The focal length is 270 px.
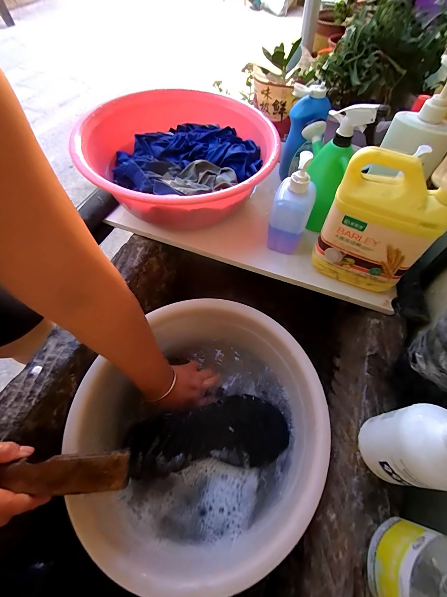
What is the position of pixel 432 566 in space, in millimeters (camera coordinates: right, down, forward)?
(176, 224, 228)

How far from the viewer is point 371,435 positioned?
12.84 inches

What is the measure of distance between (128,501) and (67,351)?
9.35 inches

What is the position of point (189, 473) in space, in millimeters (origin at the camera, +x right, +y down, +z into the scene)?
(-49, 264, 430)

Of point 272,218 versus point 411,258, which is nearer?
point 411,258

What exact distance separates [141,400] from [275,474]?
0.253m

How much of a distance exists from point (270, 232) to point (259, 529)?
455mm

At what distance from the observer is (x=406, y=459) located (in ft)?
0.856

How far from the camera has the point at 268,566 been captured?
0.338 metres

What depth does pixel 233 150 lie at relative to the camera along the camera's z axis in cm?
53.3

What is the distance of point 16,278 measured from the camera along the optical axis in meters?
0.271

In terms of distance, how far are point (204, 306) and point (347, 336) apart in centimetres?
28.3

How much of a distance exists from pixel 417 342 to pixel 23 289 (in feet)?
1.459

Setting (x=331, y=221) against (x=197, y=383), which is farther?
(x=197, y=383)

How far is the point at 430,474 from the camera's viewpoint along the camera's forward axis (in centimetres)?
24.6

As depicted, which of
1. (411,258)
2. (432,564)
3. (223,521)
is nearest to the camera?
(432,564)

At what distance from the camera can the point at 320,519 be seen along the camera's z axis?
0.376 m

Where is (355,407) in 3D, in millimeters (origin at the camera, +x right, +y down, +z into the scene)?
(201, 163, 402)

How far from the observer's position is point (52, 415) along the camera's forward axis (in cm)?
43.8

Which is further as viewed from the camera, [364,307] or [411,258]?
[364,307]

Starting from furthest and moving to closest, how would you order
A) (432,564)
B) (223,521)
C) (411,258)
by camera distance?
(223,521), (411,258), (432,564)

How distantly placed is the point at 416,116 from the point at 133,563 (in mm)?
745

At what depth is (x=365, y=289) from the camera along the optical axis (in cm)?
45.9
